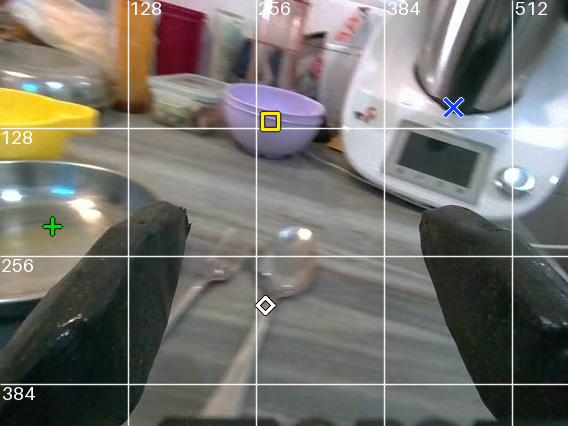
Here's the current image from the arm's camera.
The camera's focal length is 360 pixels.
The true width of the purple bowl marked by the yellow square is 0.130 meters.
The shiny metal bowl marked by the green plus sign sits 0.238 meters from the camera.
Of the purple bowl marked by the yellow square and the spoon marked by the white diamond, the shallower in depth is the spoon.
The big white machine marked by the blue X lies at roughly 0.471 meters from the camera.
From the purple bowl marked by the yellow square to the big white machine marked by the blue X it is 0.241 meters.
